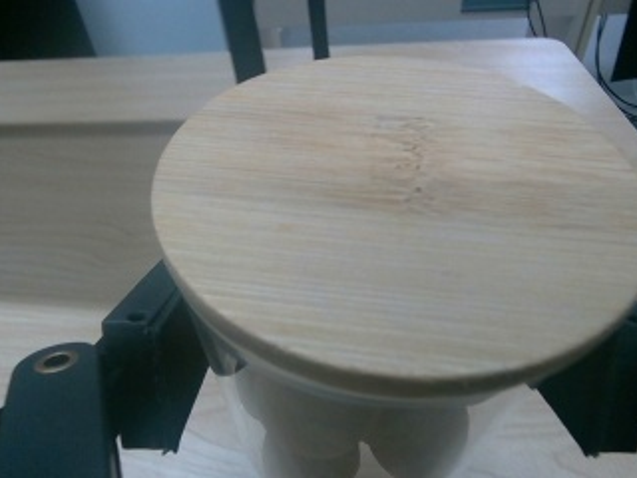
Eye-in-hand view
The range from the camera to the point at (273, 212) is 0.064 m.
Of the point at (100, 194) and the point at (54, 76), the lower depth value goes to the point at (100, 194).
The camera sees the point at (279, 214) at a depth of 0.064 m.
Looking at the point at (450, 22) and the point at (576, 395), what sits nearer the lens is the point at (576, 395).
